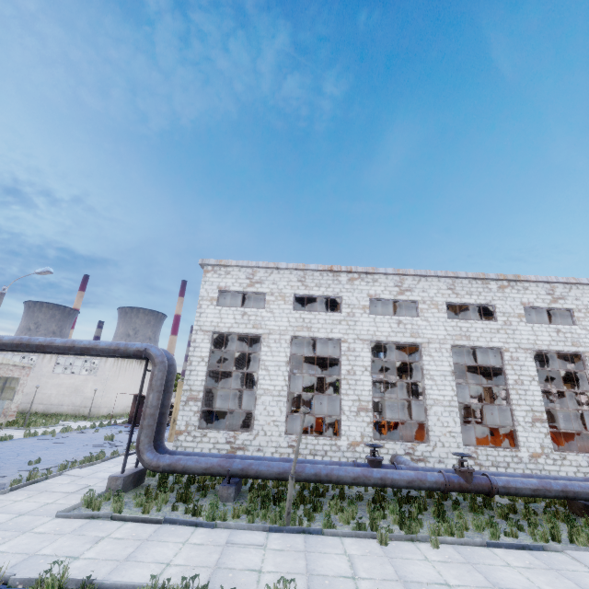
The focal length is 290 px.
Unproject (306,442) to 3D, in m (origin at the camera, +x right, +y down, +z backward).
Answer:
(0.63, 7.48, -14.91)

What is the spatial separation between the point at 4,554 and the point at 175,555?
3.59 meters

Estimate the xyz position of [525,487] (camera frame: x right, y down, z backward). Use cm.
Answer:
(814, 681, -1040)

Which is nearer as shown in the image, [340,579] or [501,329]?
[340,579]

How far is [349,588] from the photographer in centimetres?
592

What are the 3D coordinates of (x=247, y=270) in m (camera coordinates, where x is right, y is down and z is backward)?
(-2.92, -1.50, -18.12)

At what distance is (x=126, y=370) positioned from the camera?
4053 cm

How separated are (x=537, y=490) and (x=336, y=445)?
7.87m

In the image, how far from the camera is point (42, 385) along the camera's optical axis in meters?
36.2

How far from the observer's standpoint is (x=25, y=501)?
30.6 ft

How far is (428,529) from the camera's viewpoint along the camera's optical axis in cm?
861

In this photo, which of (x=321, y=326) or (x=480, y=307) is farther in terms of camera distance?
(x=480, y=307)

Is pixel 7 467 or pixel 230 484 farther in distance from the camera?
pixel 7 467

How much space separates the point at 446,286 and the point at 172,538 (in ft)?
56.9

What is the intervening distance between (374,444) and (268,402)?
5.83 metres

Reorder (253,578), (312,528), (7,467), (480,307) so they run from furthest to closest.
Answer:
(480,307) → (7,467) → (312,528) → (253,578)

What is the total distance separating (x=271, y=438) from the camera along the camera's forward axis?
49.1 feet

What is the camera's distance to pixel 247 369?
32.9 m

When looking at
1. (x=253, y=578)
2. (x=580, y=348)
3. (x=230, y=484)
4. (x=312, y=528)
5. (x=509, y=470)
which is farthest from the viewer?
(x=580, y=348)

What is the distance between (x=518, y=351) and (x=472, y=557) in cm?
1248

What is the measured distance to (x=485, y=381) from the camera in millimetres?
32844

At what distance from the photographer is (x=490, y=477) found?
1056 cm

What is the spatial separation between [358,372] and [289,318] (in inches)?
190
